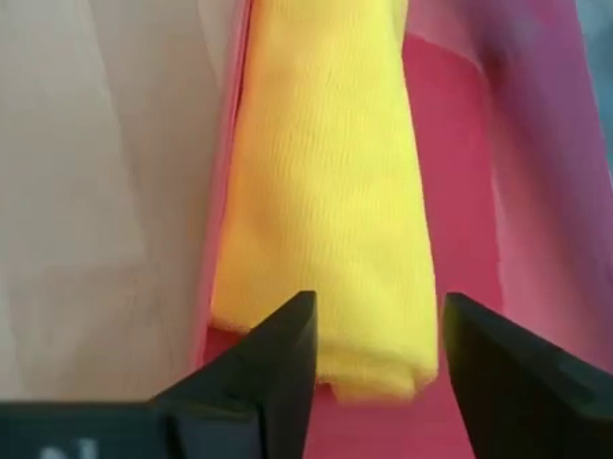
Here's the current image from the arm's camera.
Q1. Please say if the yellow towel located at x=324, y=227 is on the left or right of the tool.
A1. Left.

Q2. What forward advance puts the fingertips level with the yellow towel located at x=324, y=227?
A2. 54mm.

